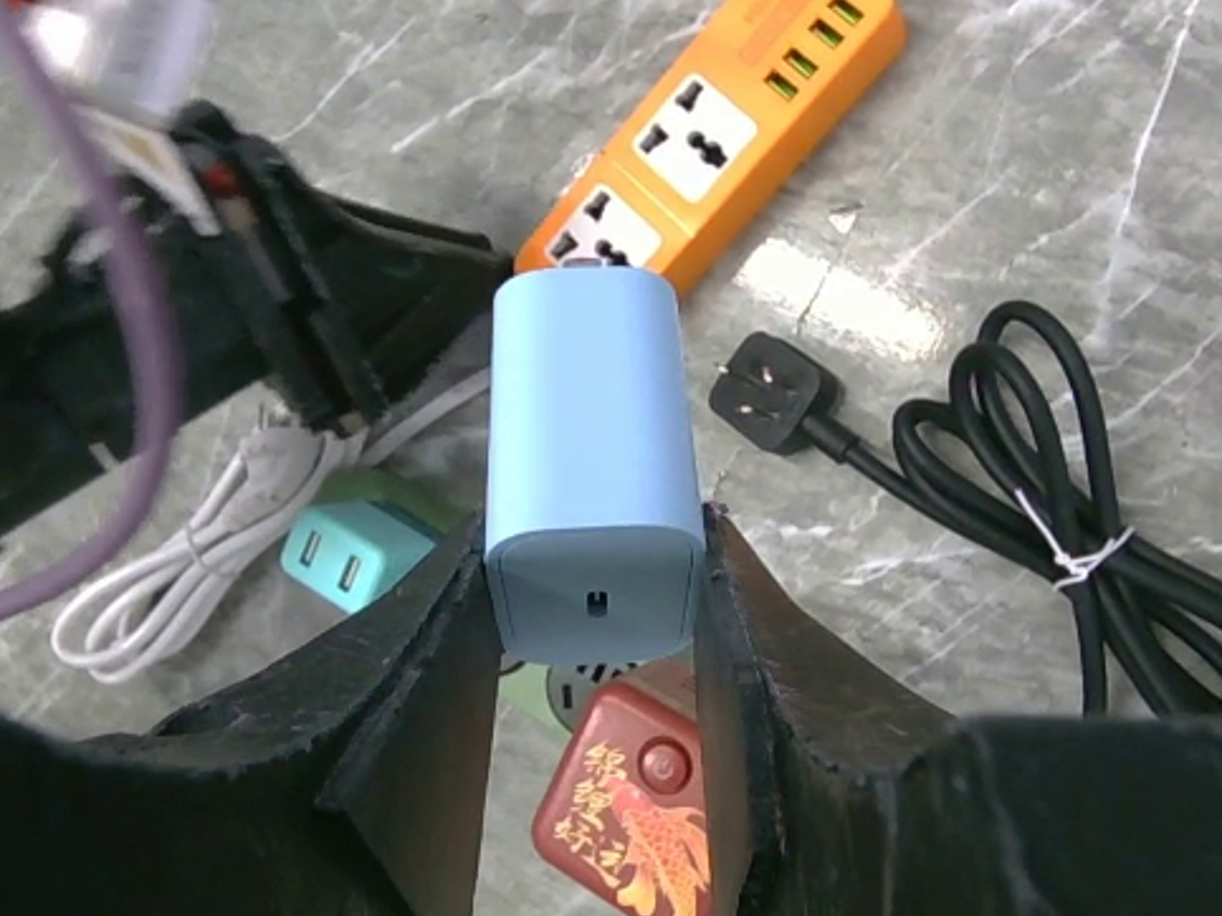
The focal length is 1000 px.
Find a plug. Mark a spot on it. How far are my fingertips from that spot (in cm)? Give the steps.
Where the fingertips would meet: pixel (597, 537), depth ≈ 14.9 cm
Plug: pixel (775, 393), depth ≈ 34.1 cm
Ahead = object depth - fingertip depth = 34.1 - 14.9 = 19.2 cm
Right of the fingertips ≈ 5.4 cm
Down from the fingertips ≈ -2.5 cm
Straight-line distance = √(ahead² + right² + down²) = √(19.2² + 5.4² + (-2.5)²) = 20.1 cm
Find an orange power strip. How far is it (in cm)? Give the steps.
Location: (808, 29)
Opposite edges: (656, 86), (775, 185)
Span in pixels = √((775 - 656)² + (185 - 86)²) = 155 px
Physical span ≈ 5.4 cm
Distance = focal length × physical span / span in pixels = 1000 × 5.4 / 155 = 34.8 cm
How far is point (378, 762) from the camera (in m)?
0.078
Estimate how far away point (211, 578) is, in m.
0.437
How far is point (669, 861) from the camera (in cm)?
27.0
